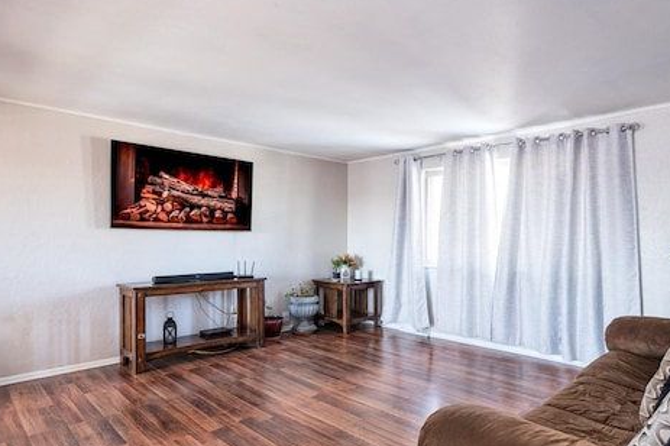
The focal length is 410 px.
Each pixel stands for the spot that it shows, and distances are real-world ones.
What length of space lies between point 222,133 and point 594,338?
13.7 ft

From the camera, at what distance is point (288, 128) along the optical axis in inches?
166

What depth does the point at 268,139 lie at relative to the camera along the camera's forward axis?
15.6 ft

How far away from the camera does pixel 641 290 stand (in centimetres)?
317

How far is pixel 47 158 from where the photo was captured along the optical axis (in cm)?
384

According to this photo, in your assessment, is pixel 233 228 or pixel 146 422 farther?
pixel 233 228

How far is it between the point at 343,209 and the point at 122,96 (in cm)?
318

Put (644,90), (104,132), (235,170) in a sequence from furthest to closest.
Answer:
(235,170) → (104,132) → (644,90)

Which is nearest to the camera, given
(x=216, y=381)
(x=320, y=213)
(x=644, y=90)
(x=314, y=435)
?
(x=314, y=435)

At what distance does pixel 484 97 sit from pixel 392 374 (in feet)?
7.87

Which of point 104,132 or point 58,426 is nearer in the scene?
point 58,426

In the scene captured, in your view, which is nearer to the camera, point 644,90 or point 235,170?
point 644,90

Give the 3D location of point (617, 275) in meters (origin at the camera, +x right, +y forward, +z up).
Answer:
(2.44, 3.25, -0.45)

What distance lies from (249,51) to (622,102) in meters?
2.83

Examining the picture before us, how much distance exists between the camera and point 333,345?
451 centimetres

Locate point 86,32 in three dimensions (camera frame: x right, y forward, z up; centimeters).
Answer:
(-131, 242, 100)

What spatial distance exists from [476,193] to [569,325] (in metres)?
1.64

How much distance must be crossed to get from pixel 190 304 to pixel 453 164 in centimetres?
328

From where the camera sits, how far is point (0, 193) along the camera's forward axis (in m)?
3.63

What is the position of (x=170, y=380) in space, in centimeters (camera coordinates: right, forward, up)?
(-136, 351, -132)

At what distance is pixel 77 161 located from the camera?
398 cm

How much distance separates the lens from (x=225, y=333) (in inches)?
172

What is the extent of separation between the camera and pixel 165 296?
429 centimetres
